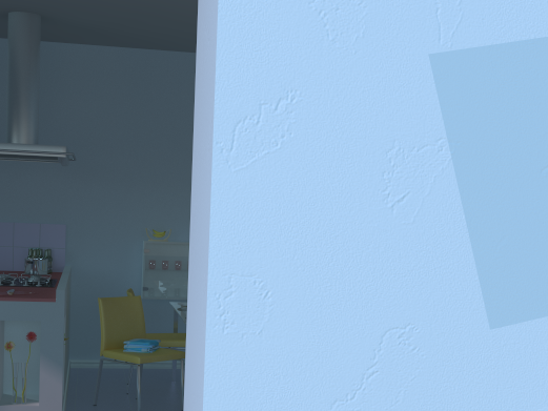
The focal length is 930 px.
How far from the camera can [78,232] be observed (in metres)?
7.25

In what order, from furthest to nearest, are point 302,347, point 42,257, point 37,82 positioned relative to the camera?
point 42,257
point 37,82
point 302,347

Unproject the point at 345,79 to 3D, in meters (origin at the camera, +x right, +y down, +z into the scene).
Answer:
(0.08, -0.14, 1.04)

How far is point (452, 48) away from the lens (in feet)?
3.49

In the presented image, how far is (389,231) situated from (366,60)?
191 millimetres

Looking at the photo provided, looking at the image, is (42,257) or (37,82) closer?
(37,82)

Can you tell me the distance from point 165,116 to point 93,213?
95 centimetres

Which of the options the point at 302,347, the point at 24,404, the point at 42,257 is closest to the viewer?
the point at 302,347

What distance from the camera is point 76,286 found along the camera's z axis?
23.8 feet

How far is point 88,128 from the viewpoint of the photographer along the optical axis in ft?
23.8

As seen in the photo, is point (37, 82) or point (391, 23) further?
point (37, 82)

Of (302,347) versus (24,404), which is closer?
(302,347)

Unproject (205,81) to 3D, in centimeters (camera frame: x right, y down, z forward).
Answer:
(-8, -14, 110)

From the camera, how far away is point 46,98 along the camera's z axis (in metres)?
7.20

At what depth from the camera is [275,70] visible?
1025 mm

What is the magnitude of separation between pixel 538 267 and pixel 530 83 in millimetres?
212

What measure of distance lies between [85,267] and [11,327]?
5.58 ft

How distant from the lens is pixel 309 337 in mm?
1035

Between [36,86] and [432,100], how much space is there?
5.42 meters

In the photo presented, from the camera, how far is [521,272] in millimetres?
1083

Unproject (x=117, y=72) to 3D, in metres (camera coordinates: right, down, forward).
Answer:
(-1.21, -1.02, 7.30)

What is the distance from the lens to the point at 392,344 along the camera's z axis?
105 cm

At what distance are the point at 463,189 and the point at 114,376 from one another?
20.3 feet
